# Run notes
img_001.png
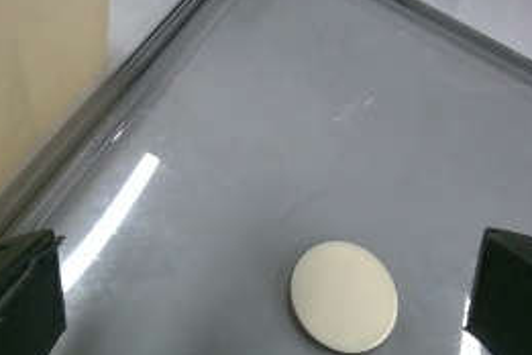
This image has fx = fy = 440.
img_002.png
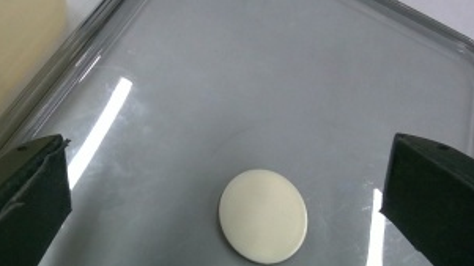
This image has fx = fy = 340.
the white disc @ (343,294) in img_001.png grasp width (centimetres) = 4
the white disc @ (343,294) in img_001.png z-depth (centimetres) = 14
